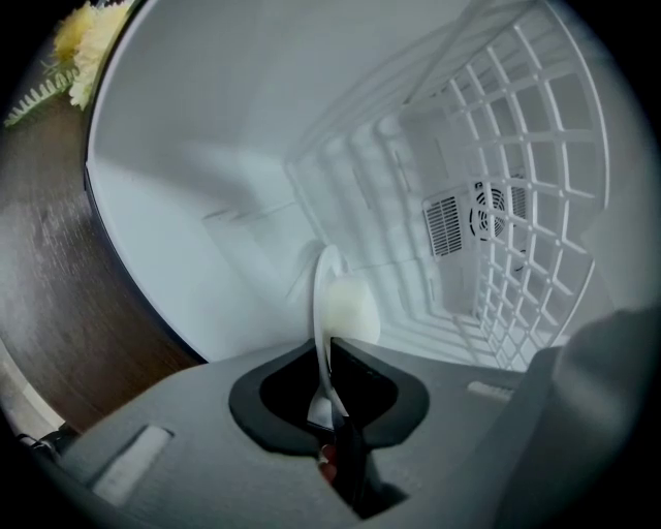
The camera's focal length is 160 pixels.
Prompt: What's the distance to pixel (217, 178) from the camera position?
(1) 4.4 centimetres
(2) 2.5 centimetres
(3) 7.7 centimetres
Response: 3

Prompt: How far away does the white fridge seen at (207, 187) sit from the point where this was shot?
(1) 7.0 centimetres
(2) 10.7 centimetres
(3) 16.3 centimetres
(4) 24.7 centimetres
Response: 1

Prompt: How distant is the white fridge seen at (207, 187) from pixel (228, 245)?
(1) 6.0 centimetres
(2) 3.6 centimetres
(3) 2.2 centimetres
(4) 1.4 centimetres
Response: 2

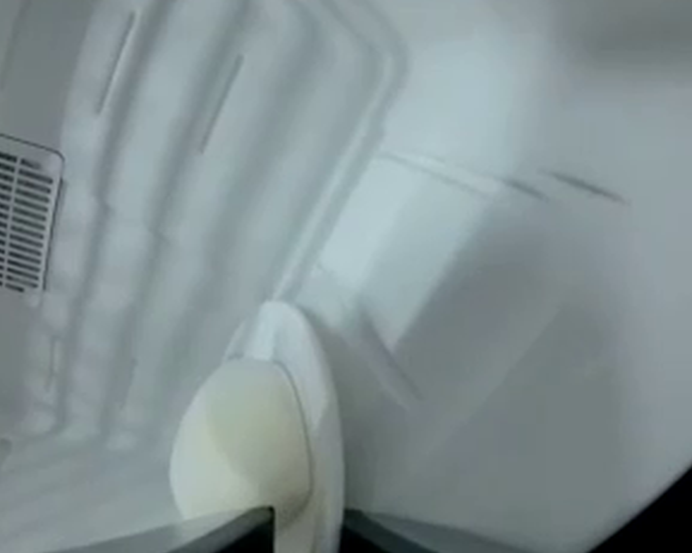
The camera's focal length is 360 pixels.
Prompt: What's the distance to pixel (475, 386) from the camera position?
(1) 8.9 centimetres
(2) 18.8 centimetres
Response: 1

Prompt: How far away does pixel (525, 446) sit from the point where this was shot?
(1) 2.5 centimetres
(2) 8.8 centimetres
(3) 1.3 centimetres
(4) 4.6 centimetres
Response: 2

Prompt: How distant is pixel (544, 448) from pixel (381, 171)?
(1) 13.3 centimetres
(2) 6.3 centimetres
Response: 1

